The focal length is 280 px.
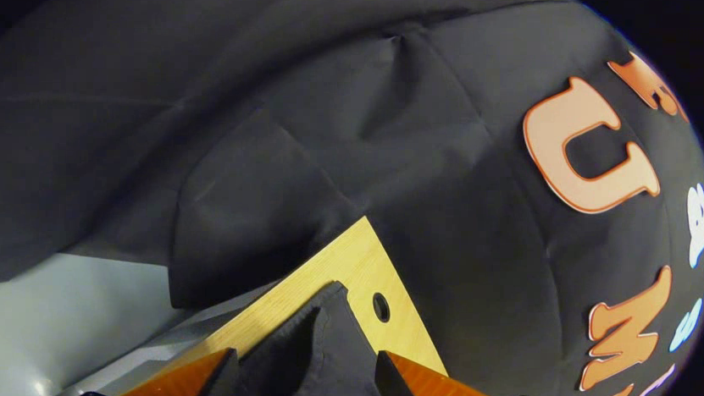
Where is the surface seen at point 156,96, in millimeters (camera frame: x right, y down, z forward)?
(-271, -188, 298)

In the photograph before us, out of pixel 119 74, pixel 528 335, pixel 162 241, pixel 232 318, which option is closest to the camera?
pixel 232 318

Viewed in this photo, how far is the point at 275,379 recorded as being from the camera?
167mm

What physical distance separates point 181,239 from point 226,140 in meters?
0.357

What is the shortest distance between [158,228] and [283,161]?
406 millimetres

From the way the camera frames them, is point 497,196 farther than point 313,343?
Yes

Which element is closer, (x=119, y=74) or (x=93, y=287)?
(x=119, y=74)

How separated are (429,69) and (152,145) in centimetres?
56.1

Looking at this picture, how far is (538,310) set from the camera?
47.6cm

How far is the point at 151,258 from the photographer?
66.1 centimetres

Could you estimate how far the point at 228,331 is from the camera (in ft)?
0.555

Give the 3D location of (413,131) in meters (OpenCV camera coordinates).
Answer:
(0.140, -0.171, 0.583)

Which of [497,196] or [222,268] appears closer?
[497,196]

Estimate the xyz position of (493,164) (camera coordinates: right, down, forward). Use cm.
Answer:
(32.1, -9.8, 55.5)

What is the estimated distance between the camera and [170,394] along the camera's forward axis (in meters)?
0.062

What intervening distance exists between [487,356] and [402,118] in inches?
27.32

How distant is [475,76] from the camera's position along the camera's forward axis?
0.489 meters

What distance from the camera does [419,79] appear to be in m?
0.517

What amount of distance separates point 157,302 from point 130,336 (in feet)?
0.654

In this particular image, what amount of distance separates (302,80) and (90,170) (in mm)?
439

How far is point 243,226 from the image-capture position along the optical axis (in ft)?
2.137

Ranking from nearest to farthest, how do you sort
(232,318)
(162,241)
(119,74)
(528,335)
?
(232,318) → (119,74) → (528,335) → (162,241)

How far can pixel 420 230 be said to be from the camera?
62.9cm
